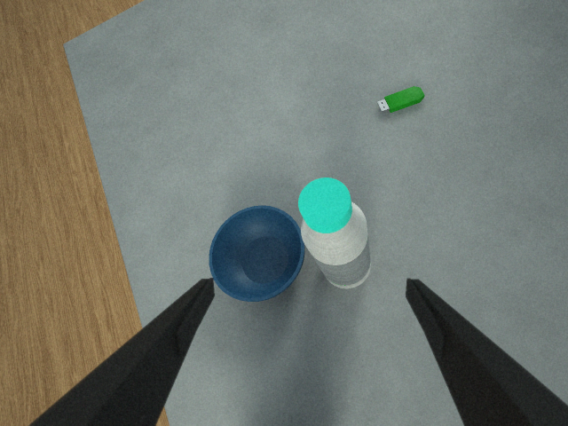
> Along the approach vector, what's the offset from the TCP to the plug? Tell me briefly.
Around 28.8 cm forward.
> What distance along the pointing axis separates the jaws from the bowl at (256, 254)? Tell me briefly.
Approximately 21.0 cm.
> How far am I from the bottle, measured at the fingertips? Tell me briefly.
Roughly 9.0 cm.
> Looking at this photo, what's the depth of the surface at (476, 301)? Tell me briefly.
29.4 cm, roughly.
